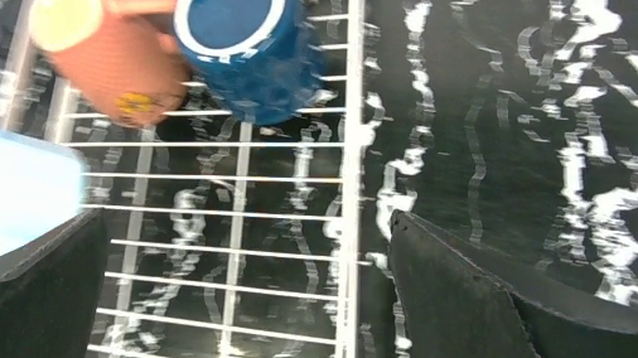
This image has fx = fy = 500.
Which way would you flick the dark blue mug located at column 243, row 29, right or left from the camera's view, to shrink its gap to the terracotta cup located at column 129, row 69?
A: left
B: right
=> A
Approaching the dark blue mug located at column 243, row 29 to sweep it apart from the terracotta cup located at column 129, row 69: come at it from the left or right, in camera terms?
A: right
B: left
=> B
